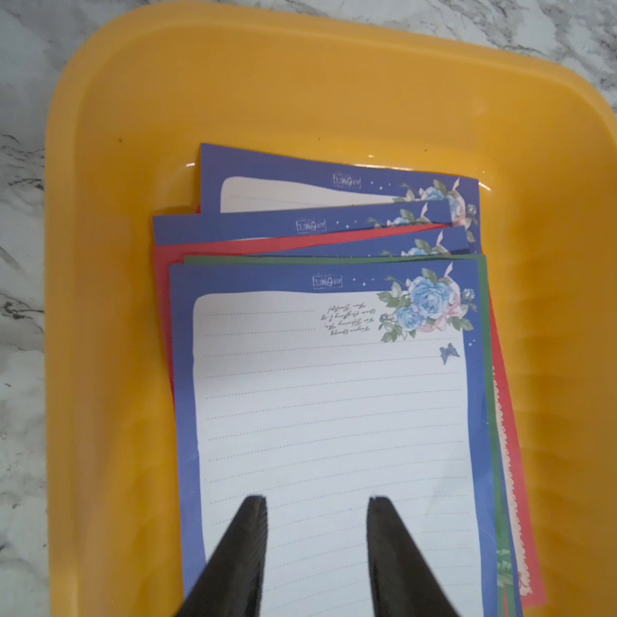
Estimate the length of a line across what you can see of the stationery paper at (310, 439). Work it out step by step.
Physical size ≈ 17.6 cm
Endpoints: (178, 444), (489, 434)
Size in pixels = √((489 - 178)² + (444 - 434)²) = 311 px
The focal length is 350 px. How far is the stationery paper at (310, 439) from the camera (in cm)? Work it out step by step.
Distance = focal length × physical size / size in pixels = 350 × 17.6 / 311 = 19.8 cm
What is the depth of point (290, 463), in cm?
18.6
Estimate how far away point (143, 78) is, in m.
0.127
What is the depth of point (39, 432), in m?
0.162
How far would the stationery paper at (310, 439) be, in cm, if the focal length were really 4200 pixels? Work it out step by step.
Distance = focal length × physical size / size in pixels = 4200 × 17.6 / 311 = 237.7 cm
